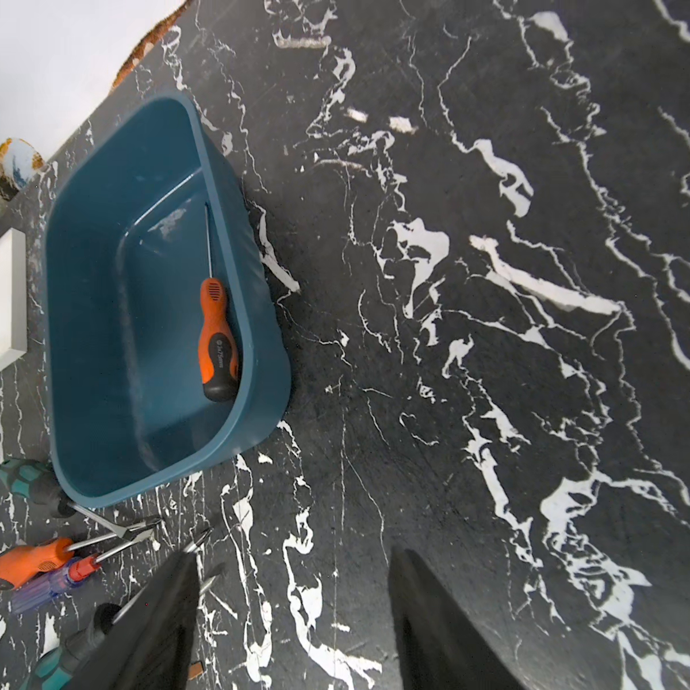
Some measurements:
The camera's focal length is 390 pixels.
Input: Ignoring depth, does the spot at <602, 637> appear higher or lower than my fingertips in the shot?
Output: lower
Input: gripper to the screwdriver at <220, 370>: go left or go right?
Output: left
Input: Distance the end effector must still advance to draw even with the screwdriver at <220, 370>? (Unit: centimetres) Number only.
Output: 16
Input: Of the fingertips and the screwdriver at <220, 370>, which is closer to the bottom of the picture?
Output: the fingertips
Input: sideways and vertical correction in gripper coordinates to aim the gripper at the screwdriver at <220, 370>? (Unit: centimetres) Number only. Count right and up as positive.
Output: (-5, -4)
